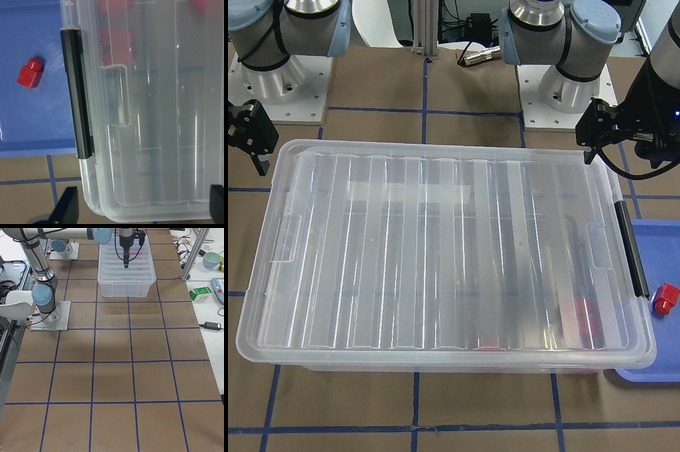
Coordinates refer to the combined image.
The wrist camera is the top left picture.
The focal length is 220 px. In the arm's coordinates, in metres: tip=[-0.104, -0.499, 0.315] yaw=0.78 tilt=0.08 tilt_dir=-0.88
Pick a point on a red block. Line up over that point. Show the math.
Red block: pixel (30, 74)
Spot straight below the gripper: (133, 111)
Error right in the image: about -0.203 m
Error up in the image: about 0.082 m
Image right, in the arm's axes = (cos(yaw), sin(yaw)) = (cos(0.78), sin(0.78)) = (0.711, 0.703)
Image up, in the arm's axes = (-sin(yaw), cos(yaw)) = (-0.703, 0.711)
Move = error right * image right + error up * image up = -0.203 * (0.711, 0.703) + 0.082 * (-0.703, 0.711) = (-0.202, -0.084) m
Goal = tip + move = (-0.104, -0.499) + (-0.202, -0.084) = (-0.306, -0.583) m
Length of the move = sqrt((-0.202)^2 + (-0.084)^2) = 0.219 m
Lined up to begin with (within 0.02 m)? 0.219 >= 0.02, so no
